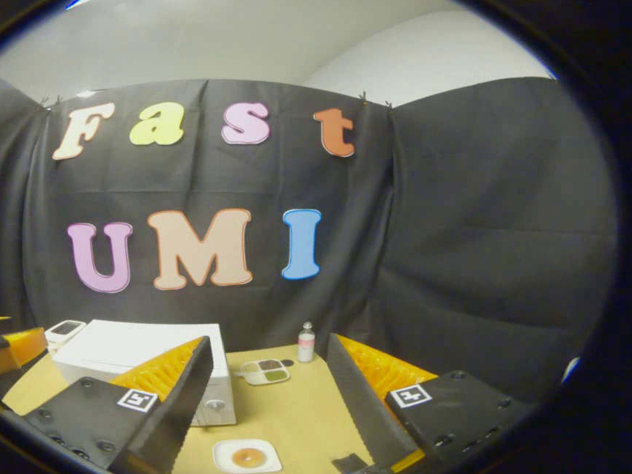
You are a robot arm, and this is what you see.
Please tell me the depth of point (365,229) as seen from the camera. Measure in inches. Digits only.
41.2
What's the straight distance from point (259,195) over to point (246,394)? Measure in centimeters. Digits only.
79.8
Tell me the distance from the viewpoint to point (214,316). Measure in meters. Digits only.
0.772
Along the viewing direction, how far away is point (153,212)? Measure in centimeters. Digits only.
66.7
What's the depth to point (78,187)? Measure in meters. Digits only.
0.500
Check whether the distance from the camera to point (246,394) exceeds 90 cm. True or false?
false
